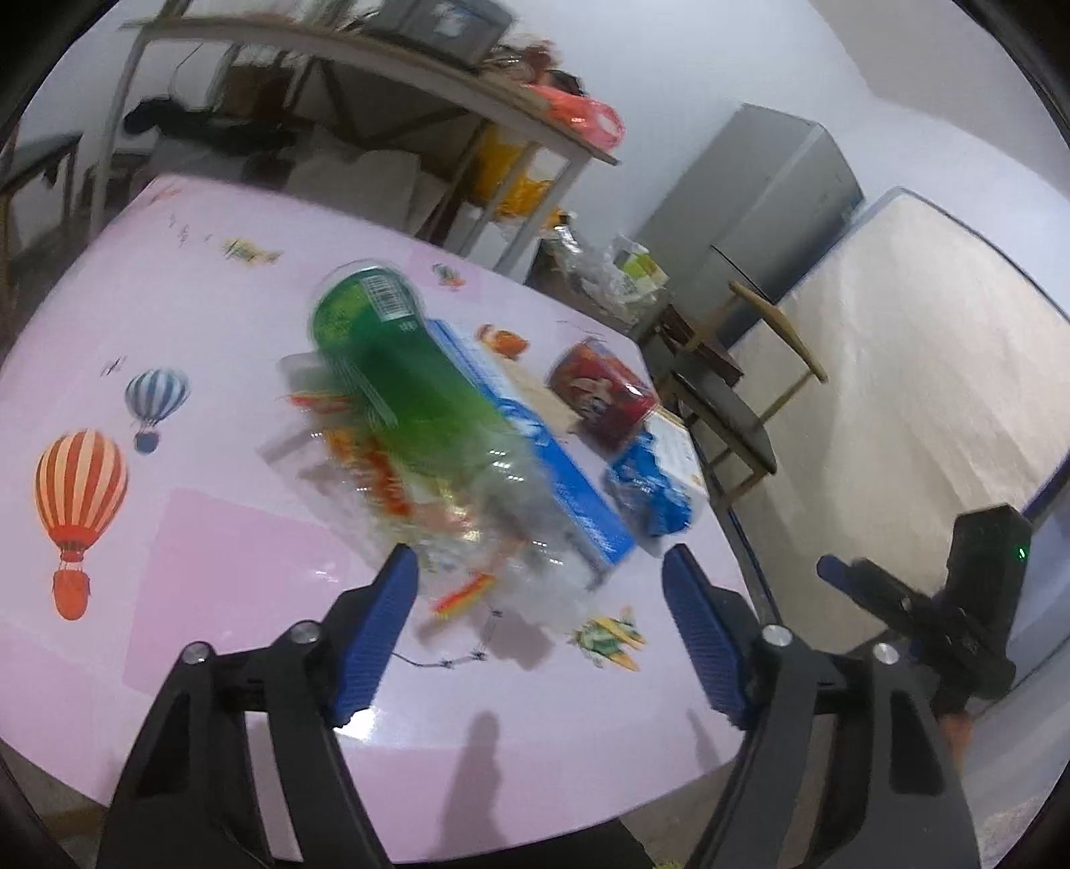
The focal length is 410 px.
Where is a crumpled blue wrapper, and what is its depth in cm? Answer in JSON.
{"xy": [645, 487], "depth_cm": 32.3}
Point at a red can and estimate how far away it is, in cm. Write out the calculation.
Pixel: (602, 394)
Edge pixels: (560, 359), (636, 431)
Apparent size = √((636 - 560)² + (431 - 359)²) = 105 px
Physical size ≈ 9.4 cm
Distance from the camera = focal length × physical size / apparent size = 410 × 9.4 / 105 = 36.7 cm
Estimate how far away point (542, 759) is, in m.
0.158
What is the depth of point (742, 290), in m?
1.084
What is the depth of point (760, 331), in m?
1.704
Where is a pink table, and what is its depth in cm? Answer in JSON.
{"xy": [200, 575], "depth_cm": 12.9}
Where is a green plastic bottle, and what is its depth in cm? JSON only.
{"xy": [400, 382], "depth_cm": 20.0}
